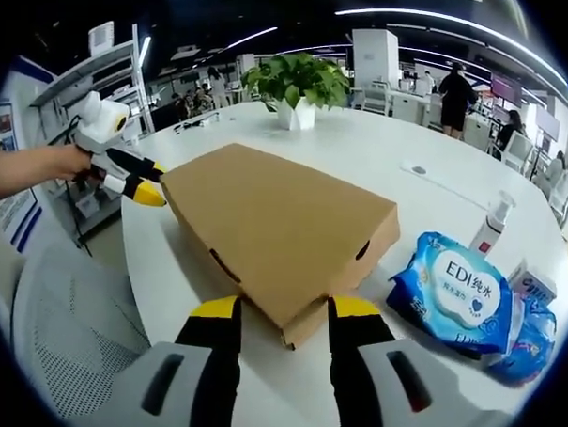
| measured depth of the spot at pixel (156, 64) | 377.2 cm. |
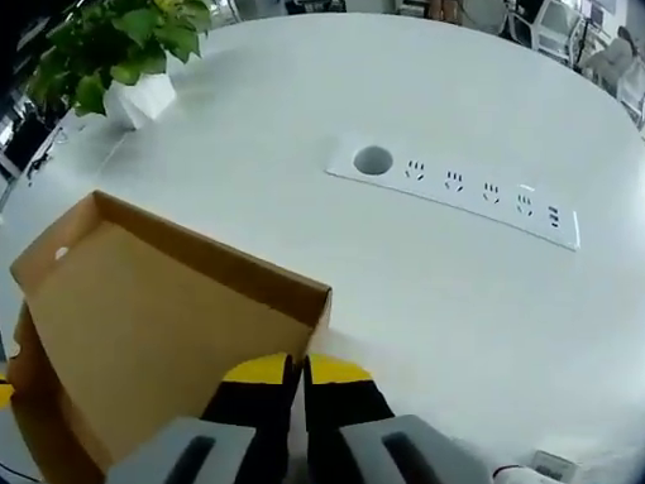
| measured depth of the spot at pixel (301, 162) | 27.9 cm. |
